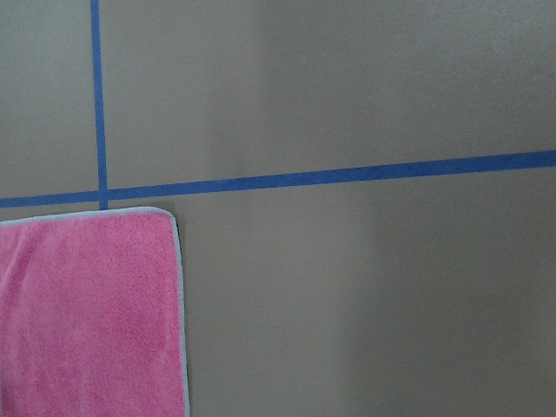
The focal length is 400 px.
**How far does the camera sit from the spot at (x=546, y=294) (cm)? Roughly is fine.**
25 cm

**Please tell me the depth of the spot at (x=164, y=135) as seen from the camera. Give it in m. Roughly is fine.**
0.35 m

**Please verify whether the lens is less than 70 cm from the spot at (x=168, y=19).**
yes

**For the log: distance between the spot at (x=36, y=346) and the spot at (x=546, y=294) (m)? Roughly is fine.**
0.45 m

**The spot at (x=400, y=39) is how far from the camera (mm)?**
282 mm

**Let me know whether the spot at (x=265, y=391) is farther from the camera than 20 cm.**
yes

